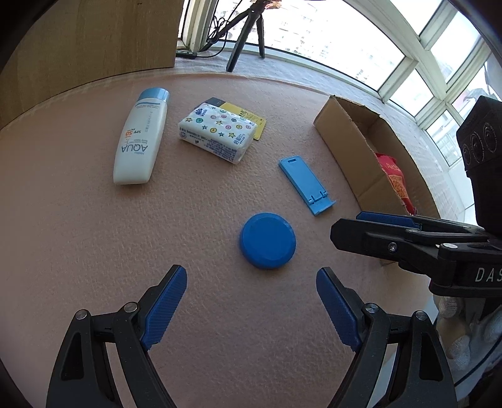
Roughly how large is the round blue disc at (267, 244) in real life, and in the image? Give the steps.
Real size ~ 4.9 cm
Opposite edges: (267, 212), (267, 268)
Size in pixels = 268 - 212 = 56 px
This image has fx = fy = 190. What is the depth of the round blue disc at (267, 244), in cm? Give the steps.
Depth = focal length * real size / size in pixels = 190 * 4.9 / 56 = 16.6 cm
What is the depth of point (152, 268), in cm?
13.4
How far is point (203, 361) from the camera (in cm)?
11.3
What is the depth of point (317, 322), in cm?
15.2
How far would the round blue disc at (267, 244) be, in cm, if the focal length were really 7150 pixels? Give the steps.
Depth = focal length * real size / size in pixels = 7150 * 4.9 / 56 = 625.6 cm
